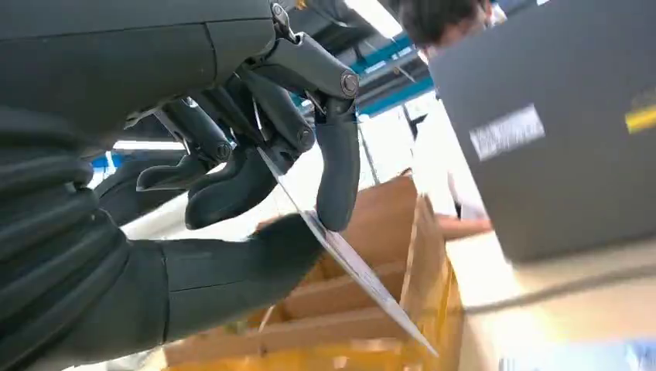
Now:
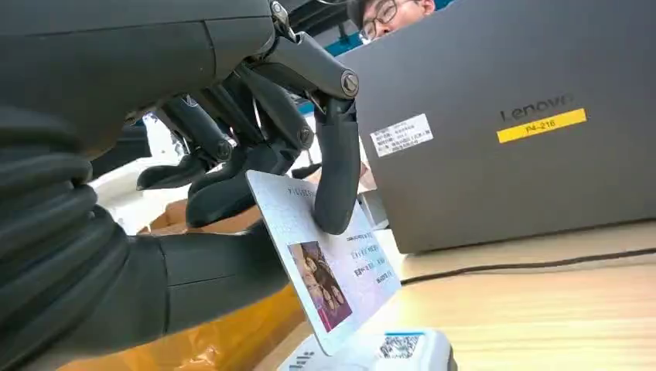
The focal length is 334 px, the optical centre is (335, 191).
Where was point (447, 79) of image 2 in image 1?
[559, 67]
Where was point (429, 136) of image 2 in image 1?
[540, 131]
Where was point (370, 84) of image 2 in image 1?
[469, 82]
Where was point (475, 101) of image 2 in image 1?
[594, 87]
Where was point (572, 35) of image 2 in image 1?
out of view
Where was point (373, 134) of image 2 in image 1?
[472, 135]
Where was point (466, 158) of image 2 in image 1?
[585, 151]
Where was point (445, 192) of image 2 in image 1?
[560, 190]
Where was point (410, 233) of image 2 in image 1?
[518, 239]
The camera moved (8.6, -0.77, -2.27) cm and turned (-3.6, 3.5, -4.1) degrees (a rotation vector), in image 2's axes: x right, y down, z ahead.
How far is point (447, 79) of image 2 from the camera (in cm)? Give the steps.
Match in image 1: (559, 67)
Lens distortion: small
Without the rotation = (559, 67) rotated by (3.6, -3.5, 4.1) degrees = (544, 64)
Shift in x = 544 - 447 = 97 px
Pixels from centre = 544 - 335 = 209 px
Depth = (focal length * move right - pixels from centre * move ahead) / shift = (334 * 8.6 - 209 * (-2.27)) / 97 = (2872.4 - (-474.43)) / 97 = 3346.83 / 97 = 34.5 cm
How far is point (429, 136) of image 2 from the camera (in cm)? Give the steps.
Match in image 1: (540, 131)
Lens distortion: small
Without the rotation = (540, 131) rotated by (3.6, -3.5, 4.1) degrees = (519, 125)
Shift in x = 519 - 429 = 90 px
Pixels from centre = 519 - 335 = 184 px
Depth = (focal length * move right - pixels from centre * move ahead) / shift = (334 * 8.6 - 184 * (-2.27)) / 90 = (2872.4 - (-417.68)) / 90 = 3290.08 / 90 = 36.6 cm
